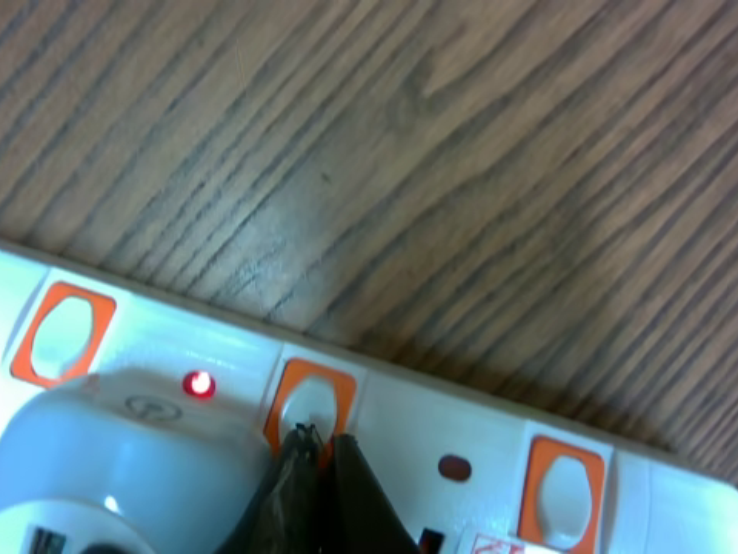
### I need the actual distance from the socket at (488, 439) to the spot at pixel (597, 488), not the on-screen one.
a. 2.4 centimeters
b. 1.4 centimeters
a

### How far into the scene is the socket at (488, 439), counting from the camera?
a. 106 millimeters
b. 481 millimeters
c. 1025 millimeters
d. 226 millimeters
a

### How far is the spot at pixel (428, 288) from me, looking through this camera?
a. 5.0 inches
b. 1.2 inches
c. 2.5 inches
a

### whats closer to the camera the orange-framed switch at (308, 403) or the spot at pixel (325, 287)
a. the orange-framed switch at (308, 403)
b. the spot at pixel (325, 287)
a

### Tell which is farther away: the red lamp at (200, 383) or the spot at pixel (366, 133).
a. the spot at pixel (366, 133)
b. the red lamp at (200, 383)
a

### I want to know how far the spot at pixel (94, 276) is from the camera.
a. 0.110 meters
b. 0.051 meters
a

